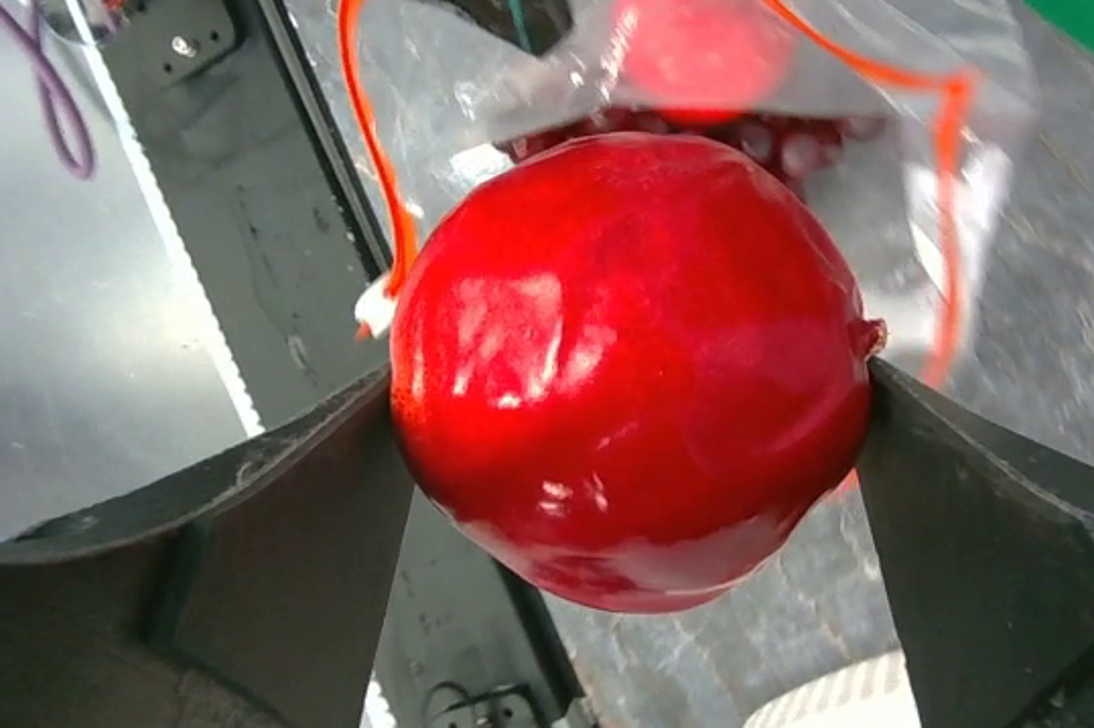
The estimated width of the glossy red round fruit at (x=634, y=343) is 7.1 centimetres.
The z-distance from the camera to the glossy red round fruit at (x=634, y=343) is 10.3 centimetres.
